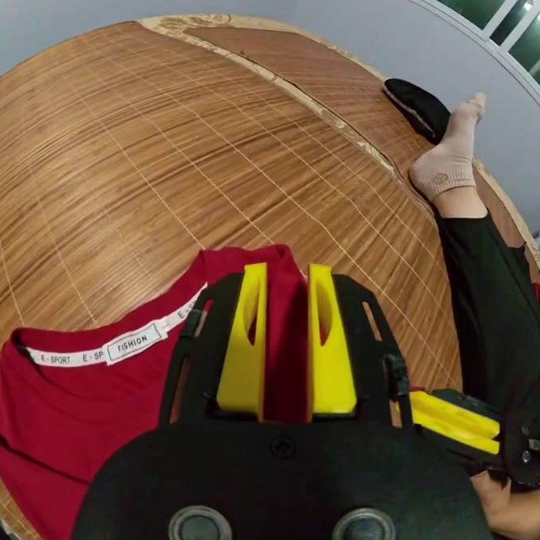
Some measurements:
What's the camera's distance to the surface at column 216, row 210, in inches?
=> 9.3 in.
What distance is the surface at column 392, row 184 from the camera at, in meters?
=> 0.349 m.
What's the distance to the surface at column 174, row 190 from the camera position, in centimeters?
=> 23.2 cm.
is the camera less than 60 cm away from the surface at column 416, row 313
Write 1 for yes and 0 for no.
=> 1
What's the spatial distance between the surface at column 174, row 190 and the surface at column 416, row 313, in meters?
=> 0.335 m.
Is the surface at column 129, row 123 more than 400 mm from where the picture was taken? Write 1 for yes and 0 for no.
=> 0
